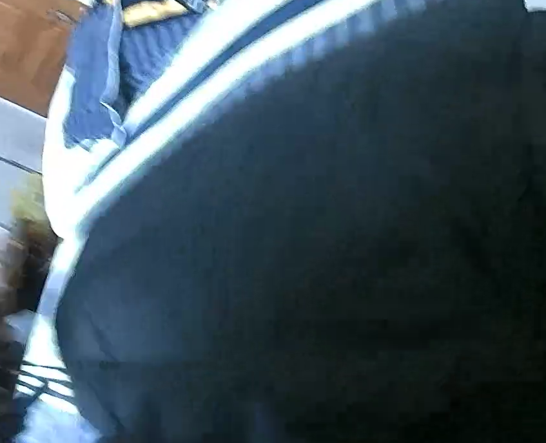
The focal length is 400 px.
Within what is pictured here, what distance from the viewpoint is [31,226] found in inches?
66.78

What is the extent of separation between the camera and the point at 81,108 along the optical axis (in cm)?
97.3

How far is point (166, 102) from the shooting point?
0.79 meters

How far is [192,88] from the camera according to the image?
707mm

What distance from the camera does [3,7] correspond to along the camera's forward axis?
65.58 inches

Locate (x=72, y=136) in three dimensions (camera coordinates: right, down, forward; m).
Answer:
(-0.584, -0.281, 1.071)

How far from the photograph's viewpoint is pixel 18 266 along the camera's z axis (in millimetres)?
1561

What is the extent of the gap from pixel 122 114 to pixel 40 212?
3.482 ft

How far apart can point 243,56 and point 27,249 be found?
157.3cm

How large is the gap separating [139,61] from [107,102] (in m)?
0.14

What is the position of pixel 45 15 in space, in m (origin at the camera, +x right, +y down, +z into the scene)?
(-1.206, -1.274, 1.798)

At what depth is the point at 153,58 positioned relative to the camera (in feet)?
3.12

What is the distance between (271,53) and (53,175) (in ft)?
3.05

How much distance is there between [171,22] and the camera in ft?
2.94

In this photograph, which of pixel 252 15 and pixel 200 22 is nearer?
pixel 252 15

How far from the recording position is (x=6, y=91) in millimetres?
2228

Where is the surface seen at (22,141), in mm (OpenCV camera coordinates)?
(-1644, -626, 2278)

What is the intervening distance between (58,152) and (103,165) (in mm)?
306

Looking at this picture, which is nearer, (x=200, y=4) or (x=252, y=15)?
(x=252, y=15)

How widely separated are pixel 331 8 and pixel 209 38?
1.236 ft
